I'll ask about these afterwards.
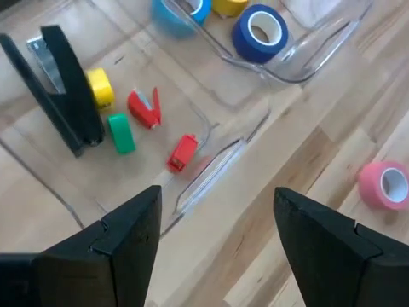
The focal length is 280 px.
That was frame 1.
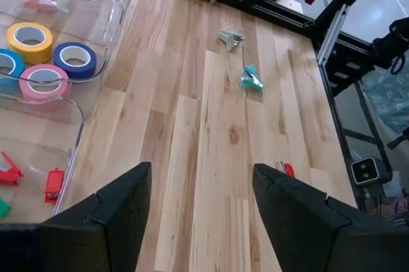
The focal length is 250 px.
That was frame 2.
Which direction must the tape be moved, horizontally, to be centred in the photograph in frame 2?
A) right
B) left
A
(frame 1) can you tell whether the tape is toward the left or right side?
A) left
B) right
B
